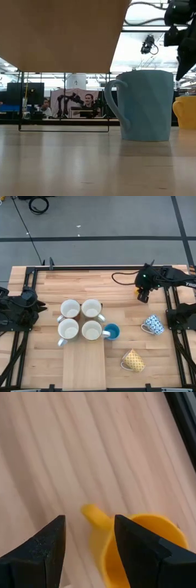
Which way to the plain yellow mug located at (116, 565) from the tool tip, left or right? right
Suppose you drive the end effector forward by 180 mm. Would you still come up short of the plain yellow mug located at (116, 565)? Write 1 for yes and 0 for no. 0
Is moving up or moving down in the wrist cam view what aims the gripper at the plain yellow mug located at (116, 565)? down
